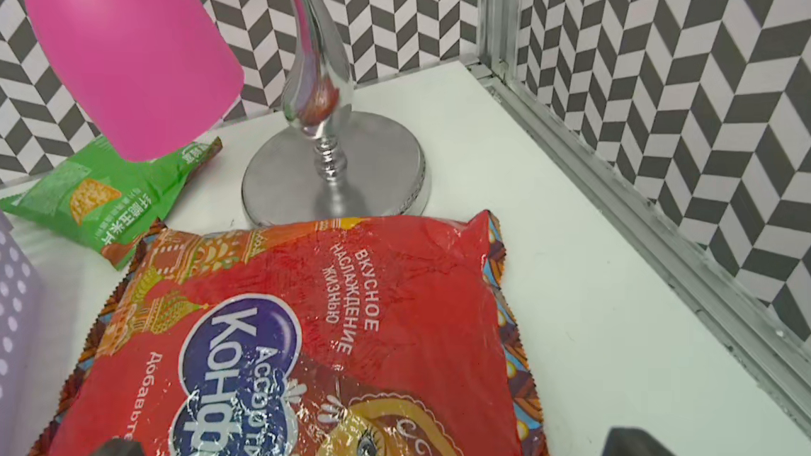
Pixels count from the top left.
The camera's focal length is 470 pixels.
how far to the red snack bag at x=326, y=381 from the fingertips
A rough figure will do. ~128 mm.
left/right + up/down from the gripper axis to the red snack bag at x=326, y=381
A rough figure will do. Left: 10 mm and down: 87 mm.
